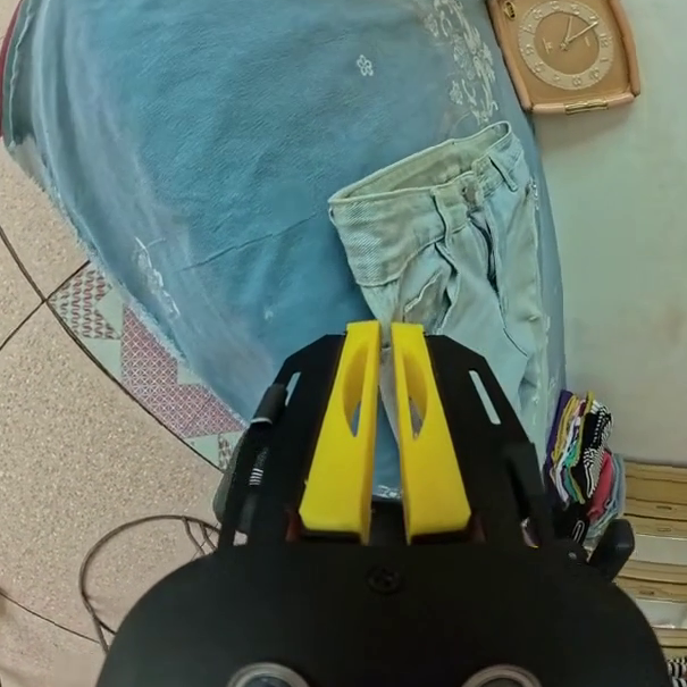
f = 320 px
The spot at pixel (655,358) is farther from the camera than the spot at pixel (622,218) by 189 mm.
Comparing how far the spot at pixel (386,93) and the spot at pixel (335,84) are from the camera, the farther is the spot at pixel (386,93).
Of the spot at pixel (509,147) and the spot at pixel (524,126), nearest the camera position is the spot at pixel (509,147).
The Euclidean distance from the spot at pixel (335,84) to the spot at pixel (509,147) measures 364 mm.
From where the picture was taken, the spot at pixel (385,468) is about 306 mm away.
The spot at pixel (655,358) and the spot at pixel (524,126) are 1026 mm apart.
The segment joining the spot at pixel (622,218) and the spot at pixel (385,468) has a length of 997 mm.
